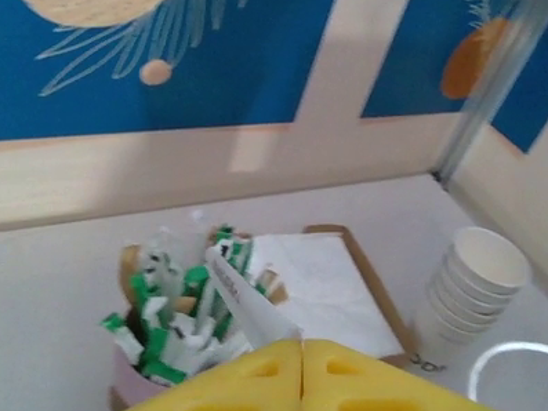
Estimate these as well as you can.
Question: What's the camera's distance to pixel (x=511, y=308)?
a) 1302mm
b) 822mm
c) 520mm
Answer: b) 822mm

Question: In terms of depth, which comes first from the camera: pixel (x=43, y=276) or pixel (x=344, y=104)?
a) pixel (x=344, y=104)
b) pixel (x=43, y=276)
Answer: b) pixel (x=43, y=276)

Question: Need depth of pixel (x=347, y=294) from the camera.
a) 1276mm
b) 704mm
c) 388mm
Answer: b) 704mm

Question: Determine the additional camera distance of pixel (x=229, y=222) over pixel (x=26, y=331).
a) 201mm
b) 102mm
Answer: a) 201mm

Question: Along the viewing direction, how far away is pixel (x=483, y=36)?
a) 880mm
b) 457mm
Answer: a) 880mm

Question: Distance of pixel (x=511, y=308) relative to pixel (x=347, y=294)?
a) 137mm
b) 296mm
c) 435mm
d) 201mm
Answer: b) 296mm

